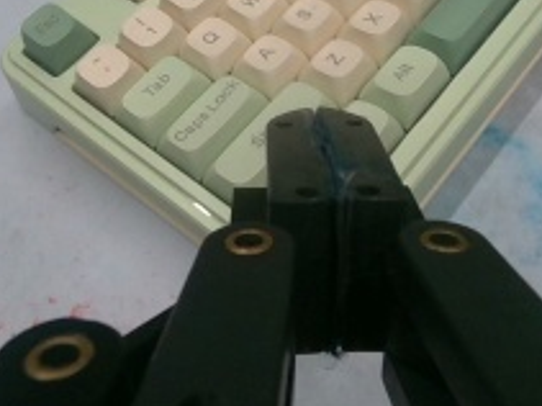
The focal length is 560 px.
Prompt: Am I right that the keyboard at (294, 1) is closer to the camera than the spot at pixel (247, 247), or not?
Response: no

